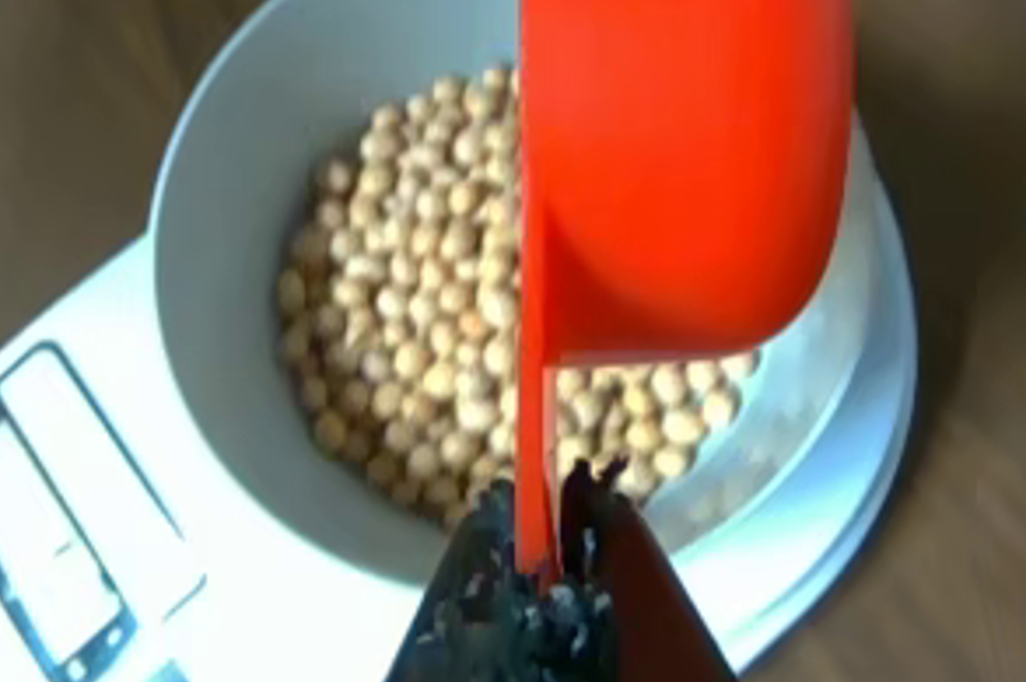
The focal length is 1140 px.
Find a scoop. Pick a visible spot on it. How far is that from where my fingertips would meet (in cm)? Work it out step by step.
Where the fingertips would meet: at (515, 607), depth: about 9.5 cm
Scoop: at (688, 40), depth: about 9.3 cm
Ahead = object depth - fingertip depth = 9.3 - 9.5 = -0.2 cm
Right of the fingertips: about 1.4 cm
Down from the fingertips: about -4.7 cm
Total distance = sqrt(ahead^2 + right^2 + down^2) = sqrt((-0.2)^2 + 1.4^2 + (-4.7)^2) = 4.9 cm
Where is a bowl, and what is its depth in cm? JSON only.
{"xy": [393, 19], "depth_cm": 22.0}
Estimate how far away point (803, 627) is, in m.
0.237
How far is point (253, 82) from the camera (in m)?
0.209
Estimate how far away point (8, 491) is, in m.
0.247
